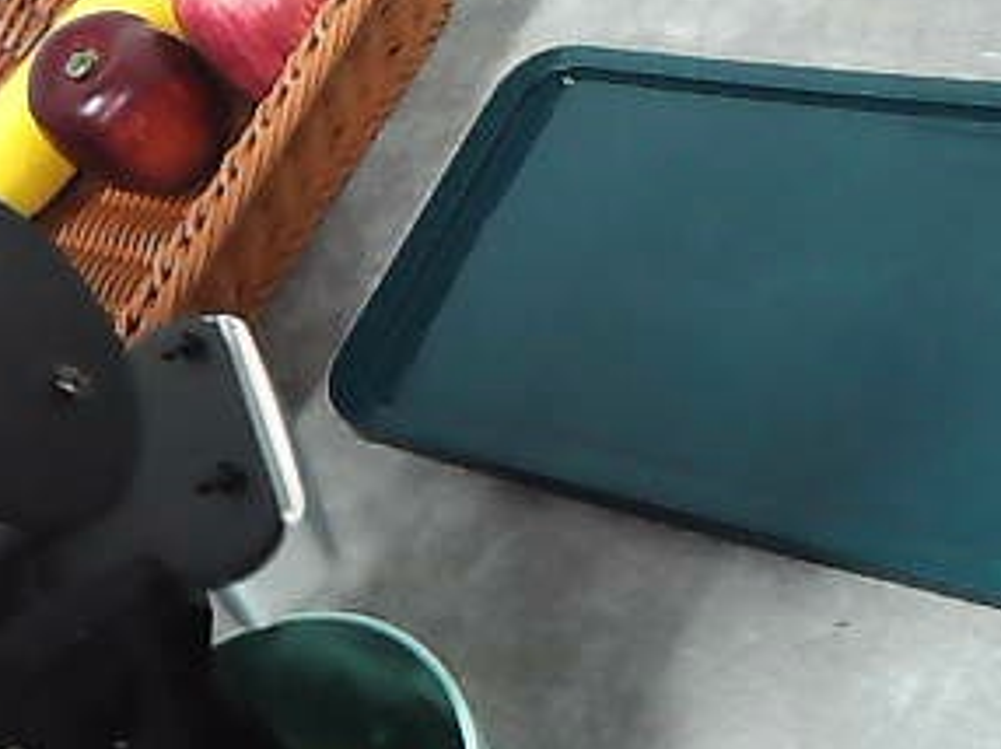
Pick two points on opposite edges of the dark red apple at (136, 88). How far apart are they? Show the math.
Actual span ≈ 5.5 cm
Edges: (94, 173), (164, 33)
Span in pixels = √((164 − 94)² + (173 − 33)²) = 157 px
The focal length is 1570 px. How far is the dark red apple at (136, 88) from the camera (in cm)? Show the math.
Depth = focal length × actual span ÷ span in pixels = 1570 × 5.5 ÷ 157 = 55.0 cm
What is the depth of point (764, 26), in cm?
53.5
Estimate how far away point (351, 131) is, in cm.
56.6
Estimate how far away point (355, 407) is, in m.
0.51
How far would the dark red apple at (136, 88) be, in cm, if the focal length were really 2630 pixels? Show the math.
Depth = focal length × actual span ÷ span in pixels = 2630 × 5.5 ÷ 157 = 92.1 cm
